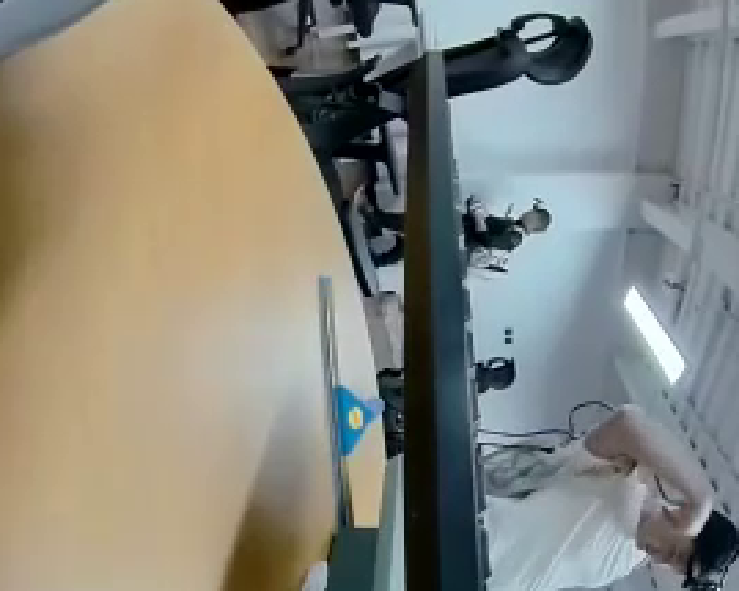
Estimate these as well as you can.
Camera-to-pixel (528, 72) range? 828 mm
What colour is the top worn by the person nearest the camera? White
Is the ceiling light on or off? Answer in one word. On
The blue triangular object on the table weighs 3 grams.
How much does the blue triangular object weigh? The blue triangular object weighs 3 grams.
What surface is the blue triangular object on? It is on a light wood-coloured tabletop with a curved edge.
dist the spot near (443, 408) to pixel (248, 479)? 250 mm
